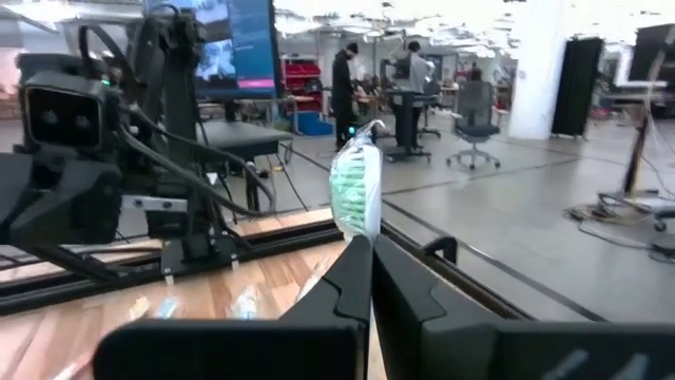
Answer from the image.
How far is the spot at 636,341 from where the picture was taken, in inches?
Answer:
The distance between the lens and the spot at 636,341 is 1.3 inches.
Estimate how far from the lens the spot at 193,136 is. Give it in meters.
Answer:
The spot at 193,136 sits 0.536 meters from the camera.
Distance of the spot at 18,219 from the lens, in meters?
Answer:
Measured from the camera, the spot at 18,219 is 0.184 meters away.
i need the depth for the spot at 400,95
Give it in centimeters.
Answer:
The camera sees the spot at 400,95 at a depth of 471.3 centimeters.
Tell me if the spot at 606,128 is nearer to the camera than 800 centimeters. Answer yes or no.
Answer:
yes
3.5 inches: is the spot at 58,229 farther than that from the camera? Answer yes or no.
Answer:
yes
